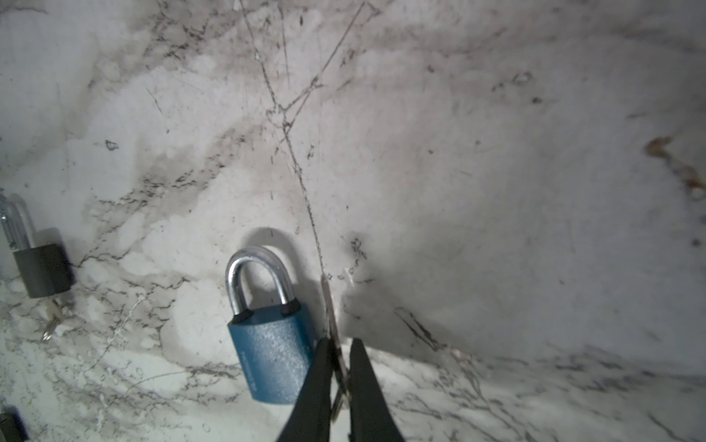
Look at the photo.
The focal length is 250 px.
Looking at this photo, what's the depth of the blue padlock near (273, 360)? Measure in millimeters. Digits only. 100
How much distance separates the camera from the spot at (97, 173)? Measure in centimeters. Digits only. 13.2
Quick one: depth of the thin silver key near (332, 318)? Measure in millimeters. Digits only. 104
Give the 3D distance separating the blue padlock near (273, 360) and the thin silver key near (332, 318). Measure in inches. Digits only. 1.1
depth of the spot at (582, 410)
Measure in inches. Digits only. 3.2
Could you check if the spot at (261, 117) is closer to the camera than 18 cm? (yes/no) Yes.
